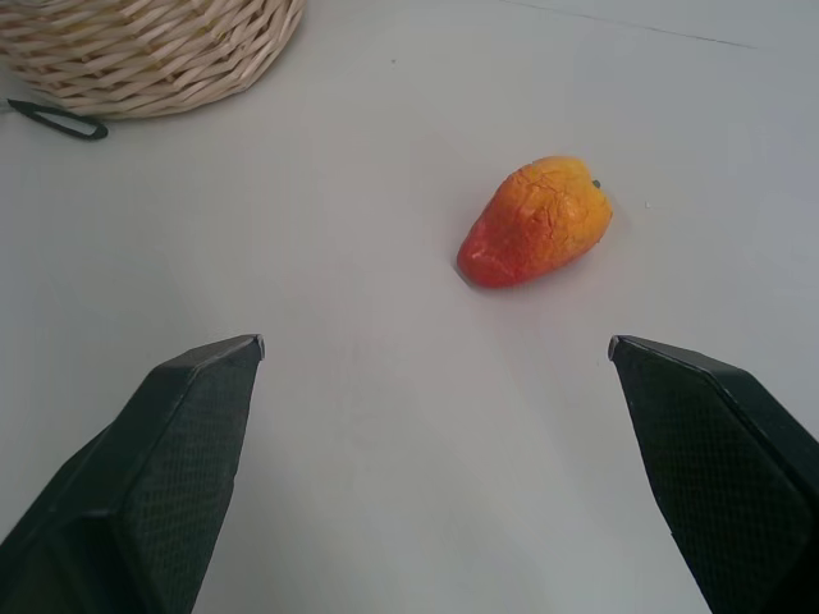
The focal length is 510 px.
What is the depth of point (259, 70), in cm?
30.2
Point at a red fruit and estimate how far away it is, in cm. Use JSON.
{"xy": [535, 220], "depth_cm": 21.1}
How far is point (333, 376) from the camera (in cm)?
23.2
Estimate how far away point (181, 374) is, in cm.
7.2
